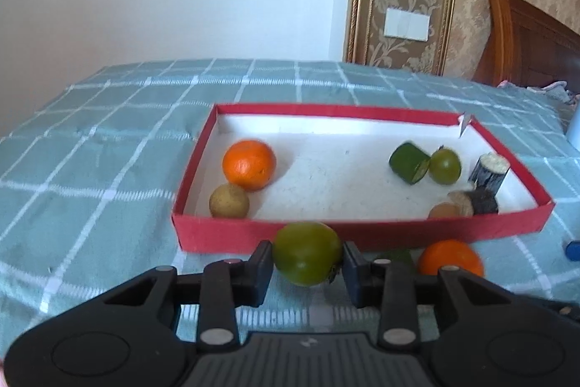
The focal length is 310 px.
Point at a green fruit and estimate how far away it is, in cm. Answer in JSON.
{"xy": [307, 258], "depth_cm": 13.8}
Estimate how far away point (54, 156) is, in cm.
27.3
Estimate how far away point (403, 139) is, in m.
0.356
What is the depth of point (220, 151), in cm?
30.4
